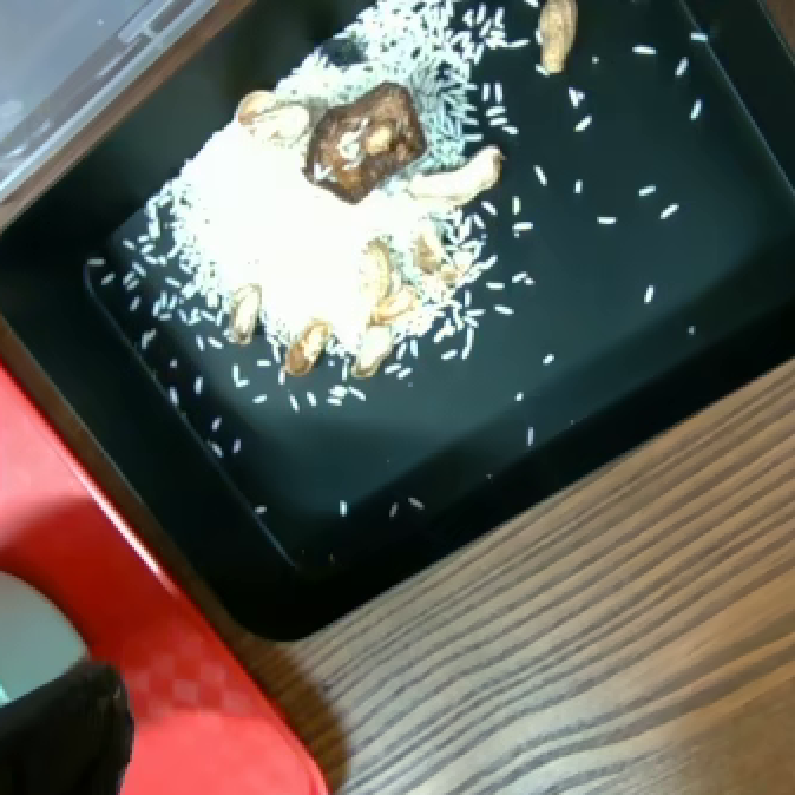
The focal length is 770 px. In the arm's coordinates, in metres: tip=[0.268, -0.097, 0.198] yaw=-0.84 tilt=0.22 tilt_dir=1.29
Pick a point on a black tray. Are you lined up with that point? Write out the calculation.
Black tray: pixel (763, 263)
Spot straight below the gripper: (562, 386)
Offset right in the picture ~ 0.070 m
Offset up in the picture ~ 0.046 m
Picture right, in the arm's axes = (cos(yaw), sin(yaw)) = (cos(-0.84), sin(-0.84)) = (0.667, -0.745)
Picture up, in the arm's axes = (-sin(yaw), cos(yaw)) = (0.745, 0.667)
Move = offset right * picture right + offset up * picture up = 0.070 * (0.667, -0.745) + 0.046 * (0.745, 0.667) = (0.081, -0.021) m
Target = tip + move = (0.268, -0.097) + (0.081, -0.021) = (0.349, -0.118) m
Distance to move = sqrt(0.081**2 + (-0.021)**2) = 0.084 m
Lined up (within 0.02 m)? 0.084 >= 0.02, so no
